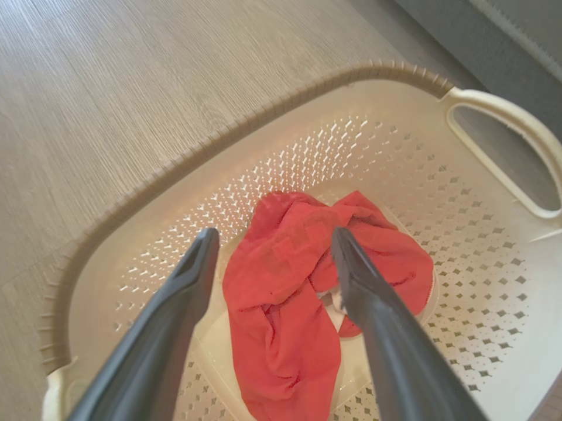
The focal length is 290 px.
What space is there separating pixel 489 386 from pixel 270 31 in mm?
444

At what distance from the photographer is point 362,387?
256 millimetres

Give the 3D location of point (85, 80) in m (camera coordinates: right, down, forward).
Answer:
(-0.253, -0.168, 0.362)

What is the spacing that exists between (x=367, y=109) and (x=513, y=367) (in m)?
0.197

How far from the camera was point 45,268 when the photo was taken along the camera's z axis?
0.299 m

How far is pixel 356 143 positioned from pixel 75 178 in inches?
12.29

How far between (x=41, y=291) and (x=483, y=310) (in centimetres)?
41.4

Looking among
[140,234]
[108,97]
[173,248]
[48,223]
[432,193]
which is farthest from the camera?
[108,97]

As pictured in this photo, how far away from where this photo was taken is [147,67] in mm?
369

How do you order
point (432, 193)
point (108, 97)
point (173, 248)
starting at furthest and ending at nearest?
point (108, 97) > point (432, 193) > point (173, 248)

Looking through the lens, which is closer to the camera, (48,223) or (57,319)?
(57,319)

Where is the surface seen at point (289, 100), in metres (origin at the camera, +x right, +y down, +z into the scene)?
(0.005, -0.068, 0.176)

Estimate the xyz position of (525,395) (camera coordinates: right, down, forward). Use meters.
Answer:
(0.138, 0.105, 0.156)

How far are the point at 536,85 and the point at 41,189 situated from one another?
53.5 cm

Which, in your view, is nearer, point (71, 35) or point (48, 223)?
point (48, 223)

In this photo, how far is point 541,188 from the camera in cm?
34.2

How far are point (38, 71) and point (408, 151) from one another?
46.5 cm

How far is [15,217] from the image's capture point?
0.313 metres

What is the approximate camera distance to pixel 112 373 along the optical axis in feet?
0.187

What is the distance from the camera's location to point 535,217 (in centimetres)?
18.2

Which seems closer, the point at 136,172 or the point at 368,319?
the point at 368,319

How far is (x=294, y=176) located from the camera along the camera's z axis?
26.3 cm

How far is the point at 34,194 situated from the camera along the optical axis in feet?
1.051
